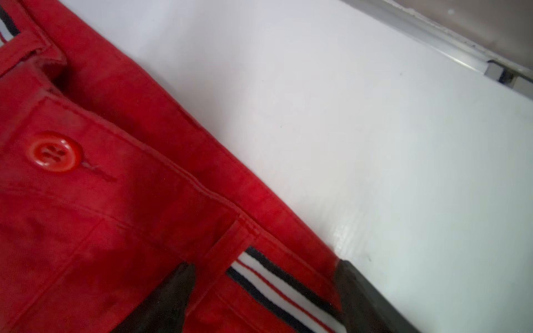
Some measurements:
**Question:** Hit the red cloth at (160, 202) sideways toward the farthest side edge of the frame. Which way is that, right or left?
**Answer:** right

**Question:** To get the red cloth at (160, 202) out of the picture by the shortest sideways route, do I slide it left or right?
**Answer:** left

